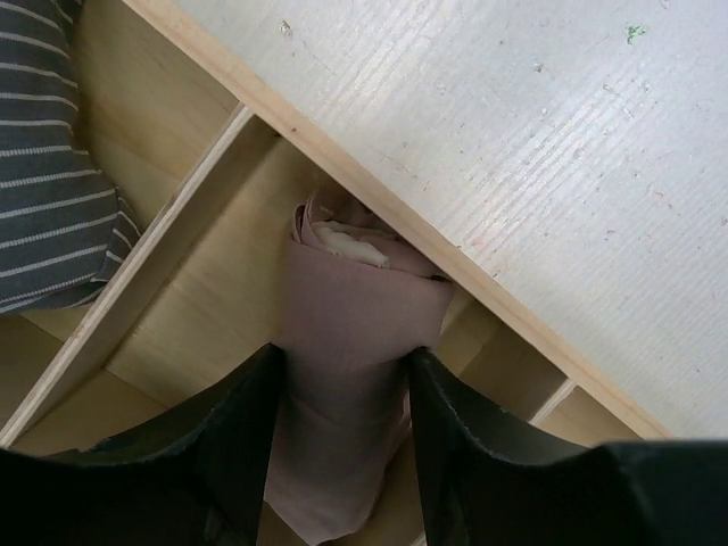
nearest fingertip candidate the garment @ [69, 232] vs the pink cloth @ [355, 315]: the pink cloth
